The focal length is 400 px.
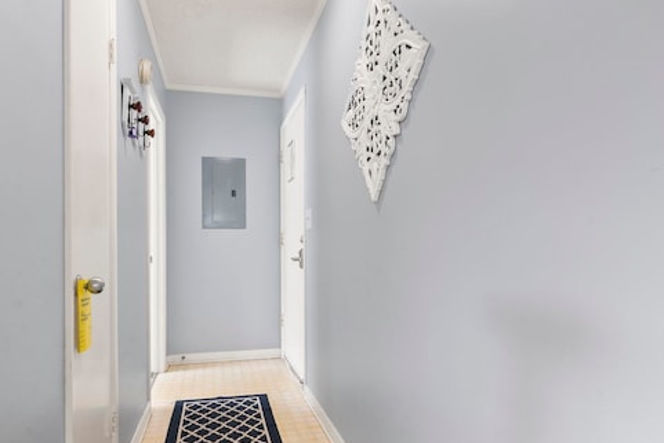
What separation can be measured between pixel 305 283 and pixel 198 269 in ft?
4.09

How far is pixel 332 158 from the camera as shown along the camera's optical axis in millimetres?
2118

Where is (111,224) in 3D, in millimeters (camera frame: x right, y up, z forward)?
(-875, -12, 1526)

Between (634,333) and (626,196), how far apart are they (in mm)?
209

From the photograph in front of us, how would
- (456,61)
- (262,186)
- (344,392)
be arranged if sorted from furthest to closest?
(262,186) > (344,392) > (456,61)

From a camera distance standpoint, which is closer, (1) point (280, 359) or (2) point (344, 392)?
(2) point (344, 392)

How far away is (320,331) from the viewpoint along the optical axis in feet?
7.75

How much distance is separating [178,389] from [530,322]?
265 cm

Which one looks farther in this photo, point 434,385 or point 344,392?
point 344,392

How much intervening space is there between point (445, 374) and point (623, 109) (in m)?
0.76

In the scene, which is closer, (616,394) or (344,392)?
(616,394)

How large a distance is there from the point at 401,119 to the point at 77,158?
1.00 meters

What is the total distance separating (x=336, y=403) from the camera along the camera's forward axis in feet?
6.80

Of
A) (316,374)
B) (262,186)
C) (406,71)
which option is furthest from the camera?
(262,186)

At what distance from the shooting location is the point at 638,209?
63 cm

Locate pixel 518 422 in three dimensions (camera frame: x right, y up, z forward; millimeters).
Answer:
(391, -427, 853)

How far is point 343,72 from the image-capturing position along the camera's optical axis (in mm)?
1940

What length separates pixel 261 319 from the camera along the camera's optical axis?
357 centimetres

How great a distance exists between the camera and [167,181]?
335 centimetres

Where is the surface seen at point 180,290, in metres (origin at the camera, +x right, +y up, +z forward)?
(-1.33, -0.60, 3.38)

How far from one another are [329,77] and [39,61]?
148cm

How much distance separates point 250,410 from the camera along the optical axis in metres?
2.42

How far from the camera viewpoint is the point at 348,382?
1873 millimetres
